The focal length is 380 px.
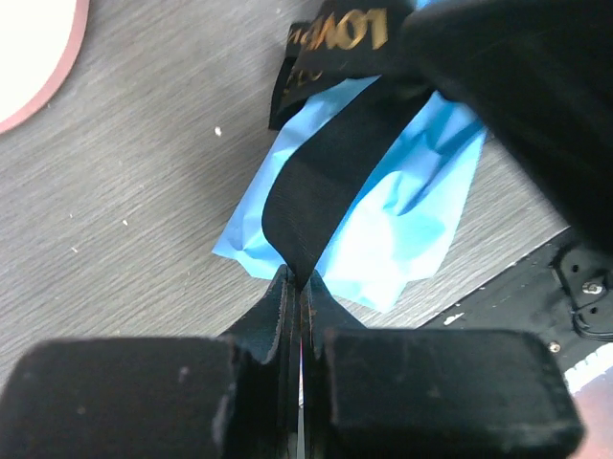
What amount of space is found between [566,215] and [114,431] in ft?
0.319

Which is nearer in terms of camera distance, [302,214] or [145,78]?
[302,214]

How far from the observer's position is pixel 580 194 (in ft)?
0.268

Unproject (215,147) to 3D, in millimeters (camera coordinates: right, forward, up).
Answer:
(-57, 232, 52)

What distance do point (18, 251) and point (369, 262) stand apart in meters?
0.207

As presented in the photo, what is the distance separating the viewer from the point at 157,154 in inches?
8.95

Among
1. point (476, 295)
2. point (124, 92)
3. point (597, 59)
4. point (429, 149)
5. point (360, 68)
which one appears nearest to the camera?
point (597, 59)

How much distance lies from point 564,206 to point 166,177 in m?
0.207

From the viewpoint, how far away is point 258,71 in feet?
0.755

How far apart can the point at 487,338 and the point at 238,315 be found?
0.230 meters

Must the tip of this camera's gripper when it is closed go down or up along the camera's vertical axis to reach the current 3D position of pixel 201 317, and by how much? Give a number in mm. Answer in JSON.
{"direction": "down", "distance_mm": 39}

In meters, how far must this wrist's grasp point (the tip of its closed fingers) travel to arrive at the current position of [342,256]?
0.056

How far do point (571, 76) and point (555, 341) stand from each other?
0.935 ft

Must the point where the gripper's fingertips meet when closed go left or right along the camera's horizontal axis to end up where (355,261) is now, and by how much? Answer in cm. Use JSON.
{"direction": "right", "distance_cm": 2.9}

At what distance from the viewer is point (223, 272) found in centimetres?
24.5

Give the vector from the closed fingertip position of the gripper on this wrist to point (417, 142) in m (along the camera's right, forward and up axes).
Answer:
(0.061, 0.049, 0.065)

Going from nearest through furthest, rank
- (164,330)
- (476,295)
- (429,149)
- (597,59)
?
(597,59) < (429,149) < (164,330) < (476,295)

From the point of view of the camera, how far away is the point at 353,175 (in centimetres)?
11.8

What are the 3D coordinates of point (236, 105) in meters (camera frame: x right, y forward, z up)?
(-0.044, 0.231, 0.078)

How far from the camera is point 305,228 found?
0.125 metres

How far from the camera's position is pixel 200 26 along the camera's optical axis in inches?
8.68

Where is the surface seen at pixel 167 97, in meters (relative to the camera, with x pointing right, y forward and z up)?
(-0.084, 0.223, 0.080)

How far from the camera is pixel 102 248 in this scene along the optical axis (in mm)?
230

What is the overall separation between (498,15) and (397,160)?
4.70 inches

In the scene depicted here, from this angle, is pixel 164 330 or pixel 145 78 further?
pixel 164 330

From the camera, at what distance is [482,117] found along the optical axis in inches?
3.68

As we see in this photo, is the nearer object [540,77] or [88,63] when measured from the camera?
[540,77]
